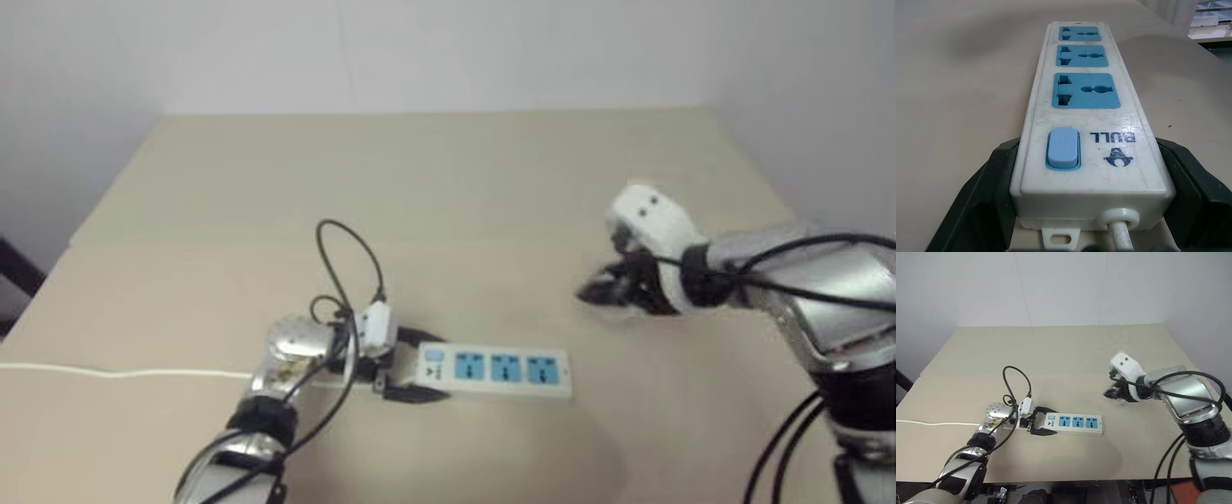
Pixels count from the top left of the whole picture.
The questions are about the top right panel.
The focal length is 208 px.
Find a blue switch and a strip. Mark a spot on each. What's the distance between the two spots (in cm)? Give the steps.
Blue switch: at (1064, 149), depth ≈ 7.6 cm
Strip: at (1088, 104), depth ≈ 10.1 cm
Offset in the image plane ≈ 2.2 cm
Depth offset = 10.1 - 7.6 = 2.5 cm
Straight-line distance = sqrt(offset in the image plane^2 + depth offset^2) = sqrt(2.2^2 + 2.5^2) = 3.3 cm
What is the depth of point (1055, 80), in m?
0.118
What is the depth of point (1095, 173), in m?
0.073
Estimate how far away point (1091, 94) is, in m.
0.107
